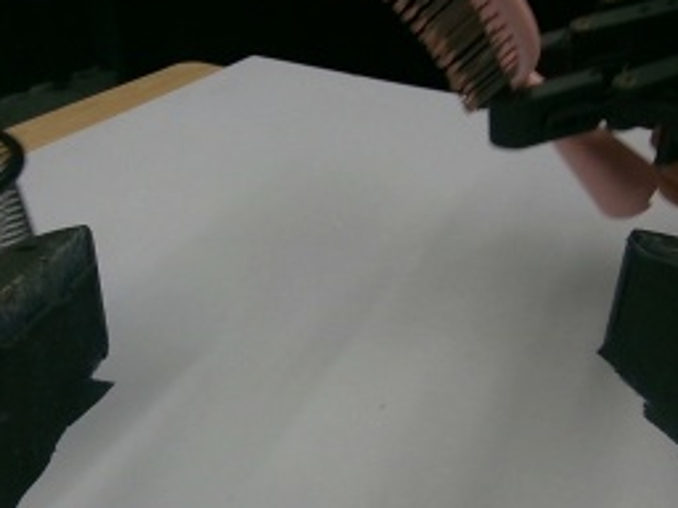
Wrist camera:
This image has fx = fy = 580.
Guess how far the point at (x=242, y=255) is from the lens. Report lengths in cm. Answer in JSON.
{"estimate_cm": 33.6}
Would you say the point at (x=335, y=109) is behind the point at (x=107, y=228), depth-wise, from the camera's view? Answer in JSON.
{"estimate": true}
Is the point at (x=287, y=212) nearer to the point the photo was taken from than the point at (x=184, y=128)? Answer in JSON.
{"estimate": true}
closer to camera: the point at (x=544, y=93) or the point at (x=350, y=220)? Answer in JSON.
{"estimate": "point at (x=544, y=93)"}
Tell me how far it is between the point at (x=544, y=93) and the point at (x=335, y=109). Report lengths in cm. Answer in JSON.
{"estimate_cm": 33.7}
